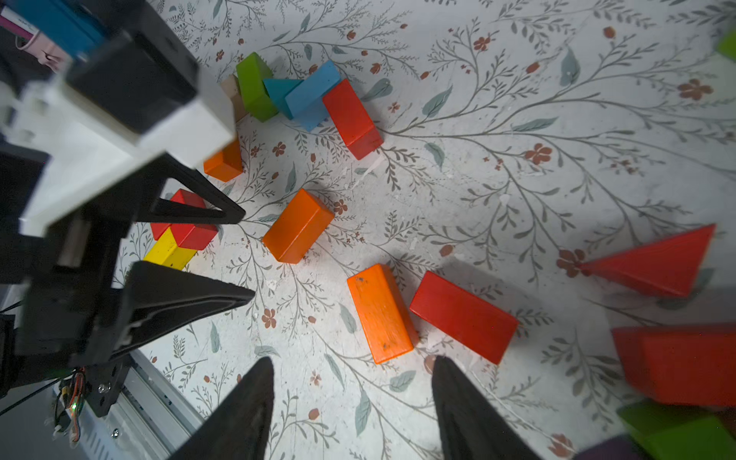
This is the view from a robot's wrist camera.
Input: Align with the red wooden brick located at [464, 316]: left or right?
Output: right
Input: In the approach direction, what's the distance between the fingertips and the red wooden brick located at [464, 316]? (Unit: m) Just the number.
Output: 0.061
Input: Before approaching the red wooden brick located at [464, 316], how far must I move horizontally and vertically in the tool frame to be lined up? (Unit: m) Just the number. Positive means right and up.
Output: 0.068, -0.034
